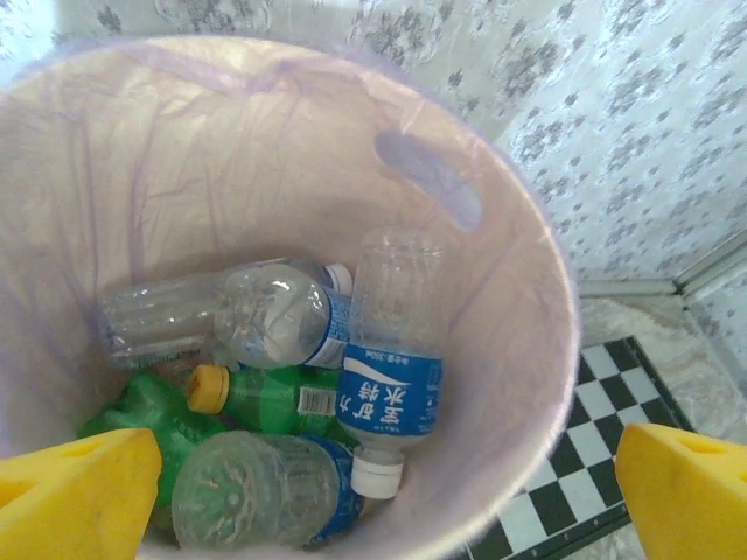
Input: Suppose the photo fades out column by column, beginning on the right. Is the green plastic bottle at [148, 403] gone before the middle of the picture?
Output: no
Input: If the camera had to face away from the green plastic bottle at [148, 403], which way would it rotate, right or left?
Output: right
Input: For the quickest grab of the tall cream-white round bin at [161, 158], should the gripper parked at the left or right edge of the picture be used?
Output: left
